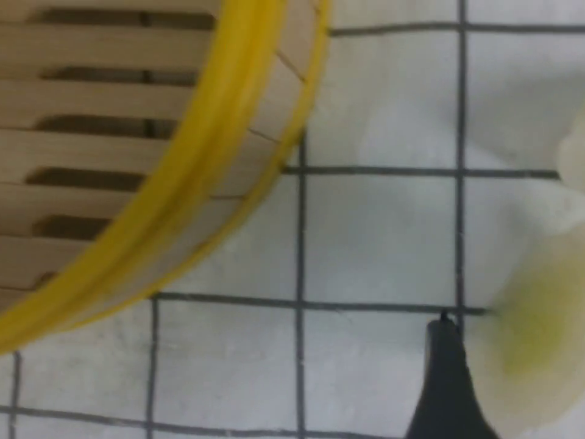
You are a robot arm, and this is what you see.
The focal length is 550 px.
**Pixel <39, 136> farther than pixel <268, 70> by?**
3.8 cm.

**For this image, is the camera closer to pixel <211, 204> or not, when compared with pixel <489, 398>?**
Yes.

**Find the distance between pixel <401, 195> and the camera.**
16.2 cm.

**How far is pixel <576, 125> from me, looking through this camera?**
14.6 cm.

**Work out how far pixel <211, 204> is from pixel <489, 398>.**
9.8 cm.

